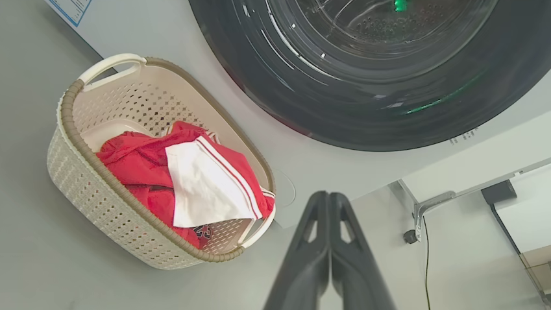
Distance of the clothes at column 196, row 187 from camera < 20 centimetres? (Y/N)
N
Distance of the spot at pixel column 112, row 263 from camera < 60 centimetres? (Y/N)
Y
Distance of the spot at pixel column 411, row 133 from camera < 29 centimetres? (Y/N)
N
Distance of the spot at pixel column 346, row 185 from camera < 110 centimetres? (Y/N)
Y
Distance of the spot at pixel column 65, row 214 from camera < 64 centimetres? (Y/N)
Y
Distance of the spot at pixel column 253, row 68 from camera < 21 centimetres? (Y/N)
N
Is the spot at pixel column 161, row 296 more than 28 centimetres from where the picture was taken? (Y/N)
Y
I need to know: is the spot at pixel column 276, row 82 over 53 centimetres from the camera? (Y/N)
N
